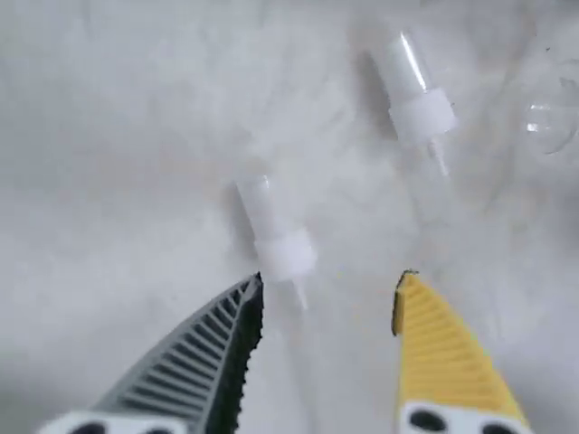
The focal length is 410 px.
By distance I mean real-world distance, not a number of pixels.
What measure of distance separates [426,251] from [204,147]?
0.113m

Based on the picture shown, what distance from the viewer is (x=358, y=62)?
0.177m

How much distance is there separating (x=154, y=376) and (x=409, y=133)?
0.477ft

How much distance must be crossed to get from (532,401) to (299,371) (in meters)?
0.126

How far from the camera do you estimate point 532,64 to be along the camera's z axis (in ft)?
0.616

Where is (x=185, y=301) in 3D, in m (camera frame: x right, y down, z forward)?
(-0.047, 0.037, 0.181)

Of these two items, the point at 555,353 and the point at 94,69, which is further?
the point at 555,353

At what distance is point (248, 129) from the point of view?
0.174m

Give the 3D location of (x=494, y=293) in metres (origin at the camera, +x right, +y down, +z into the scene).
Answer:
(0.100, 0.037, 0.202)

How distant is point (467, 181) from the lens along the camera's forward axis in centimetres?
19.1

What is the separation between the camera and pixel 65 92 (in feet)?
0.533

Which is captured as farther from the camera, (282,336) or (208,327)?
(282,336)

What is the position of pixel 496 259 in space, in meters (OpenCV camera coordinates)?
(0.100, 0.020, 0.199)

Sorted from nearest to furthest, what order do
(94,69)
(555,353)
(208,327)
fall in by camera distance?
(208,327)
(94,69)
(555,353)

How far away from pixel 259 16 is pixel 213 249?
10.0 centimetres

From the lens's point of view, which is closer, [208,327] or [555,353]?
[208,327]

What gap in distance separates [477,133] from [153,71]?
0.145m

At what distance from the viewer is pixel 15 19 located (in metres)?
0.156

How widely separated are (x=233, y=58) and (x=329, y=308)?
0.118 metres

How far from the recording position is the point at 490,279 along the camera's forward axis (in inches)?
7.89

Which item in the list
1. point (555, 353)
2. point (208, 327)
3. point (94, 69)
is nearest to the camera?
point (208, 327)

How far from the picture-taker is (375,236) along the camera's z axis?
189 millimetres

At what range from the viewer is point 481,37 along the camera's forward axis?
0.183 metres
